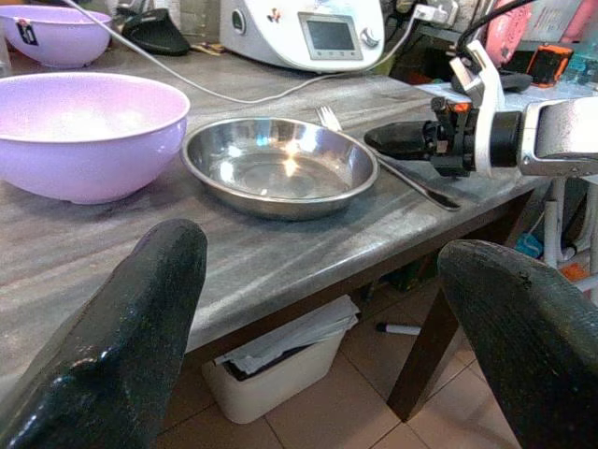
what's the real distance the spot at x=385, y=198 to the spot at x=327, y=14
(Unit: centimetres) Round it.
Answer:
I get 48 centimetres.
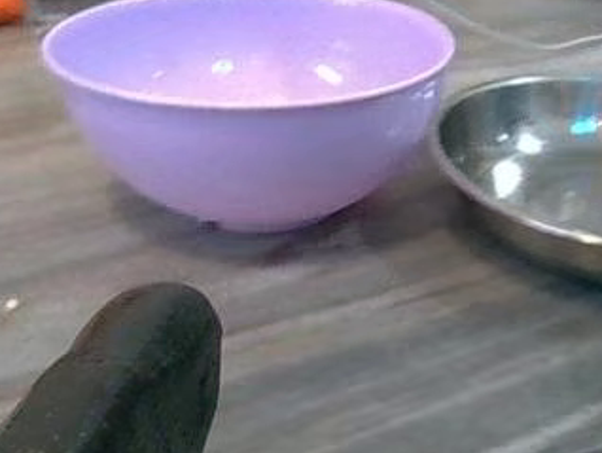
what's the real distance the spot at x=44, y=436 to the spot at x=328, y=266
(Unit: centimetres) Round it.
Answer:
I get 21 centimetres.
